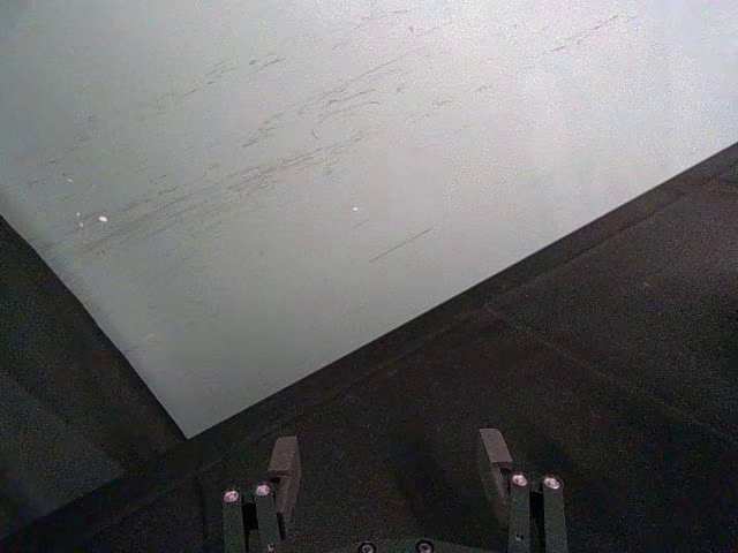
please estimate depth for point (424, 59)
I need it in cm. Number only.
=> 68.5
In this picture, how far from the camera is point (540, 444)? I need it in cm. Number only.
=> 28.1
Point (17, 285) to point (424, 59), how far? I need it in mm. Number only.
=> 626
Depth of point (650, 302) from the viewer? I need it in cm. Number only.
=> 35.2
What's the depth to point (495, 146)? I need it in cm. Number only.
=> 76.8
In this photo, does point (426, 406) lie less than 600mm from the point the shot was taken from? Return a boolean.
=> True
